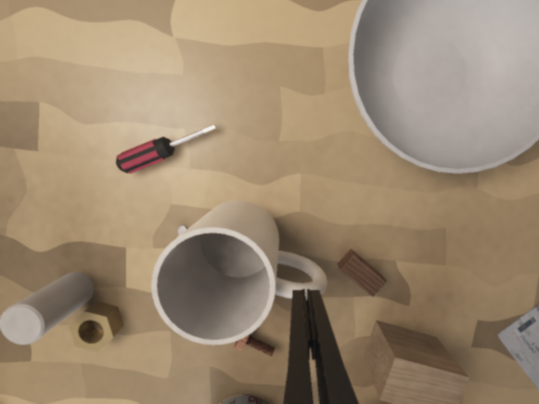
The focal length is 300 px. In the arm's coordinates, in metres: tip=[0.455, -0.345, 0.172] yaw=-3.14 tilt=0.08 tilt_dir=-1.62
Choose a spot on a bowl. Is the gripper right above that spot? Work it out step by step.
Bowl: pixel (463, 58)
Spot straight below the gripper: (297, 232)
Error right in the picture ≈ 0.133 m
Error up in the picture ≈ 0.150 m
Picture right, in the arm's axes = (cos(yaw), sin(yaw)) = (cos(-3.14), sin(-3.14)) = (-1.000, -0.002)
Picture up, in the arm's axes = (-sin(yaw), cos(yaw)) = (0.002, -1.000)
Move = error right × picture right + error up × picture up = 0.133 × (-1.000, -0.002) + 0.150 × (0.002, -1.000) = (-0.133, -0.150) m
New position = tip + move = (0.455, -0.345) + (-0.133, -0.150) = (0.322, -0.495) m
Distance to move = √((-0.133)² + (-0.150)²) = 0.200 m
Lined up (within 0.02 m)? 0.200 ≥ 0.02, so no
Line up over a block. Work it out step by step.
Block: pixel (361, 272)
Spot straight below the gripper: (297, 232)
Error right in the picture ≈ 0.054 m
Error up in the picture ≈ -0.028 m
Picture right, in the arm's axes = (cos(yaw), sin(yaw)) = (cos(-3.14), sin(-3.14)) = (-1.000, -0.002)
Picture up, in the arm's axes = (-sin(yaw), cos(yaw)) = (0.002, -1.000)
Move = error right × picture right + error up × picture up = 0.054 × (-1.000, -0.002) + (-0.028) × (0.002, -1.000) = (-0.054, 0.028) m
New position = tip + move = (0.455, -0.345) + (-0.054, 0.028) = (0.401, -0.317) m
Distance to move = √((-0.054)² + 0.028²) = 0.061 m
Lined up before the move (within 0.02 m)? 0.061 ≥ 0.02, so no
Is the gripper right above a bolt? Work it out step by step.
Bolt: pixel (255, 344)
Spot straight below the gripper: (297, 232)
Error right in the picture ≈ -0.034 m
Error up in the picture ≈ -0.095 m
Picture right, in the arm's axes = (cos(yaw), sin(yaw)) = (cos(-3.14), sin(-3.14)) = (-1.000, -0.002)
Picture up, in the arm's axes = (-sin(yaw), cos(yaw)) = (0.002, -1.000)
Move = error right × picture right + error up × picture up = -0.034 × (-1.000, -0.002) + (-0.095) × (0.002, -1.000) = (0.034, 0.095) m
New position = tip + move = (0.455, -0.345) + (0.034, 0.095) = (0.489, -0.250) m
Distance to move = √(0.034² + 0.095²) = 0.101 m
Lined up (within 0.02 m)? 0.101 ≥ 0.02, so no
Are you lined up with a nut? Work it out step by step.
Nut: pixel (92, 334)
Spot straight below the gripper: (297, 232)
Error right in the picture ≈ -0.174 m
Error up in the picture ≈ -0.090 m
Picture right, in the arm's axes = (cos(yaw), sin(yaw)) = (cos(-3.14), sin(-3.14)) = (-1.000, -0.002)
Picture up, in the arm's axes = (-sin(yaw), cos(yaw)) = (0.002, -1.000)
Move = error right × picture right + error up × picture up = -0.174 × (-1.000, -0.002) + (-0.090) × (0.002, -1.000) = (0.174, 0.090) m
New position = tip + move = (0.455, -0.345) + (0.174, 0.090) = (0.629, -0.255) m
Distance to move = √(0.174² + 0.090²) = 0.196 m
Lined up (within 0.02 m)? 0.196 ≥ 0.02, so no
